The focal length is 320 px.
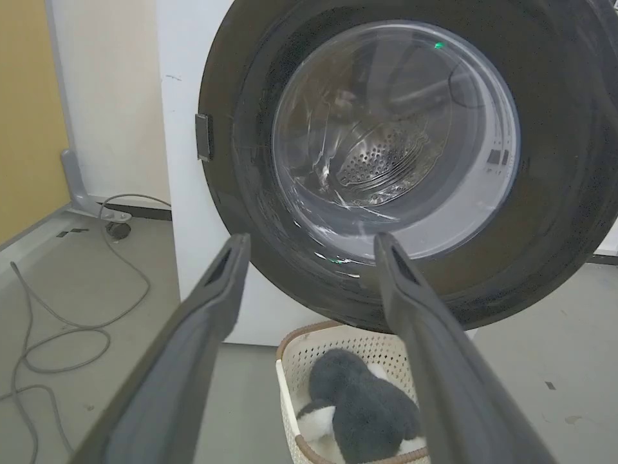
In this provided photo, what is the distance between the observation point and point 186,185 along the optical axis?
492mm

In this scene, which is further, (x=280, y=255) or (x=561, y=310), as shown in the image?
(x=561, y=310)

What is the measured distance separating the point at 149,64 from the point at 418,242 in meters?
0.889

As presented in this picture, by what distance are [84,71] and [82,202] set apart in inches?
15.77

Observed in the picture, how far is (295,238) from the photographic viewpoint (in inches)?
19.97

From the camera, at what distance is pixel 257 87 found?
0.409 m

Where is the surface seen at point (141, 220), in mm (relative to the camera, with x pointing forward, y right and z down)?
(1121, -592, -39)

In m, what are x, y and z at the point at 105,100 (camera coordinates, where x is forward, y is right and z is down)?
(0.937, -0.612, -0.394)

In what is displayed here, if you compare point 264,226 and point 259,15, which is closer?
point 259,15

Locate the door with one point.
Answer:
[578,160]

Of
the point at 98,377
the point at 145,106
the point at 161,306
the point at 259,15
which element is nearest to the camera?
the point at 259,15

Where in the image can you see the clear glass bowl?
(392, 129)

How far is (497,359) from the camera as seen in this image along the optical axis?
739 mm

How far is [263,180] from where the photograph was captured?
47.5 cm

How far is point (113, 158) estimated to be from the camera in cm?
102.7

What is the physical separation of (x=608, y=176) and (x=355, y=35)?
1.055 ft

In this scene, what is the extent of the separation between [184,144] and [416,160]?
358 mm

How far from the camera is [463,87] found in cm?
42.4

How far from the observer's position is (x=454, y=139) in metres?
0.471
